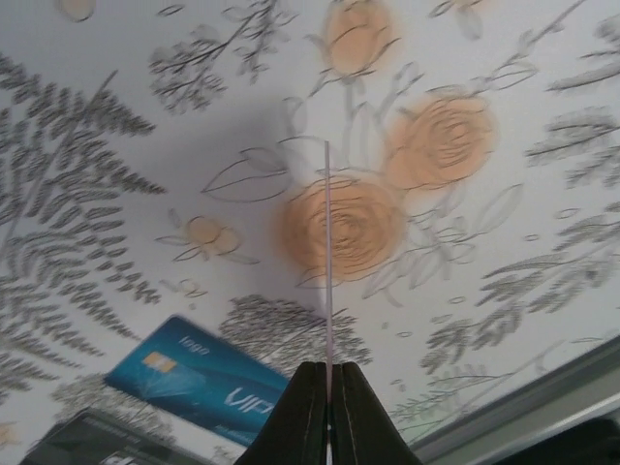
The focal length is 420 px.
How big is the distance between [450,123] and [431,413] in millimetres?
141

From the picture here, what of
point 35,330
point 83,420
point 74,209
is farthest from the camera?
point 83,420

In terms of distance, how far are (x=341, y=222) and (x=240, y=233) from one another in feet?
0.10

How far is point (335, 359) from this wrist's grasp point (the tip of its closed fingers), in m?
0.08

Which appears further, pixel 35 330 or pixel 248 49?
pixel 35 330

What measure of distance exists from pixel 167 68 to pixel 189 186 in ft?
0.11

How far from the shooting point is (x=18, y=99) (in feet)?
0.36

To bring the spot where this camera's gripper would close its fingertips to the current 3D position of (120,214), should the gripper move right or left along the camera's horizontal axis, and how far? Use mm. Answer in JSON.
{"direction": "left", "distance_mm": 62}

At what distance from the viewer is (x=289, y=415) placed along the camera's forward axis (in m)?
0.07

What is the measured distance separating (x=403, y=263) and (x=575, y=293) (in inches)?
2.74

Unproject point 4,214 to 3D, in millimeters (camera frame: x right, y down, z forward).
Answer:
(-92, -5, 128)

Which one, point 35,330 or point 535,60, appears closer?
point 535,60

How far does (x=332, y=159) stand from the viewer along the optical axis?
120mm

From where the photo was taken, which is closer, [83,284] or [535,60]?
[535,60]

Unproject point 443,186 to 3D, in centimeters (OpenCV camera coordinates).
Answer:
(4.0, -1.4, 12.6)

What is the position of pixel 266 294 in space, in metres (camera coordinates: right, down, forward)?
(-0.015, 0.022, 0.149)

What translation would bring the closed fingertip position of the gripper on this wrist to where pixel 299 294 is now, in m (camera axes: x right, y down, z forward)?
(-0.008, -0.012, 0.054)

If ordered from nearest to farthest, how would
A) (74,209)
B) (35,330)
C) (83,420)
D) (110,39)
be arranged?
(110,39), (74,209), (35,330), (83,420)

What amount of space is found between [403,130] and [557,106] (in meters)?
0.04

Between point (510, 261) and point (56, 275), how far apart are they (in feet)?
0.51

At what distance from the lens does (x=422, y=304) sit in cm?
15.4

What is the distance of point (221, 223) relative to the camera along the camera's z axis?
0.13 m

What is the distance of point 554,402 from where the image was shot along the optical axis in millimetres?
194

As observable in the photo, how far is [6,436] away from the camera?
193 millimetres

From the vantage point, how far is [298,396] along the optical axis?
0.238ft

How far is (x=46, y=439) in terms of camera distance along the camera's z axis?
0.20 metres

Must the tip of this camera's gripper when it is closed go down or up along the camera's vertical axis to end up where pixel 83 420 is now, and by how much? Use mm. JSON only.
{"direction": "down", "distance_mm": 49}
